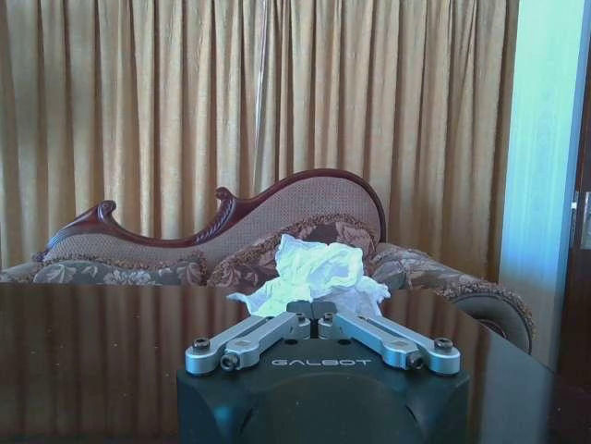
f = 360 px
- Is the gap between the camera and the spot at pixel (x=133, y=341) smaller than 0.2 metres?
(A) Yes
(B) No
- B
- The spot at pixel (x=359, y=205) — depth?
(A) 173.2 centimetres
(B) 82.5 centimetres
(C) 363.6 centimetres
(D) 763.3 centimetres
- A
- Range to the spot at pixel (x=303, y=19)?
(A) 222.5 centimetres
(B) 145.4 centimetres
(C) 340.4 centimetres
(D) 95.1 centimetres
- A
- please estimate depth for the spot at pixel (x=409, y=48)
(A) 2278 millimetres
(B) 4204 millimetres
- A
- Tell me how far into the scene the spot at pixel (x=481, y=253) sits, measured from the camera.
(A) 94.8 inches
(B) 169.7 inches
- A
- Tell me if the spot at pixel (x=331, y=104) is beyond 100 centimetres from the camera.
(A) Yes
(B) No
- A
